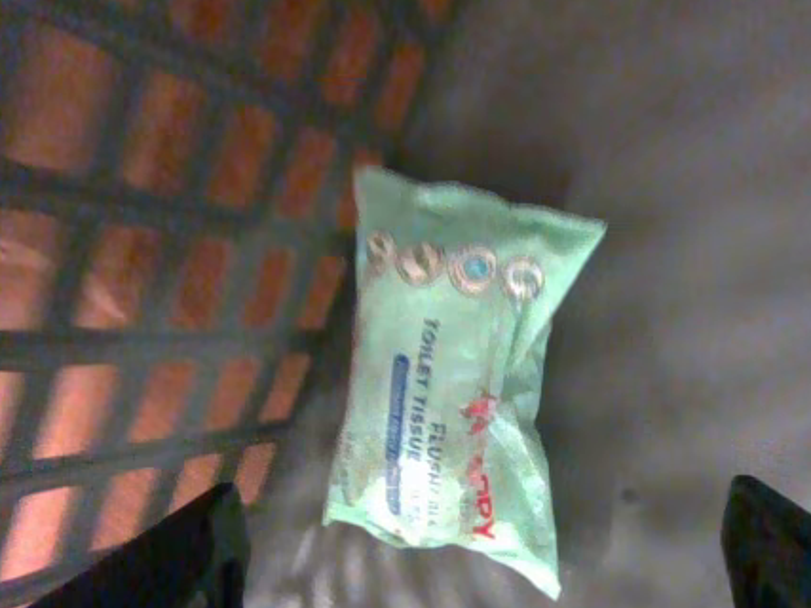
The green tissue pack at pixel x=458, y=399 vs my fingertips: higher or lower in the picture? Higher
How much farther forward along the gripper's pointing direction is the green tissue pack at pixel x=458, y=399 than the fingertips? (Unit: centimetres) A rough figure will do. About 7 centimetres
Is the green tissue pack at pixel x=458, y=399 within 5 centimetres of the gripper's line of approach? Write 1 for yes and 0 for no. 1
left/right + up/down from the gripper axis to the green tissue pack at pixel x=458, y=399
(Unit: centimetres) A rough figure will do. Left: 1 centimetre, then down: 3 centimetres
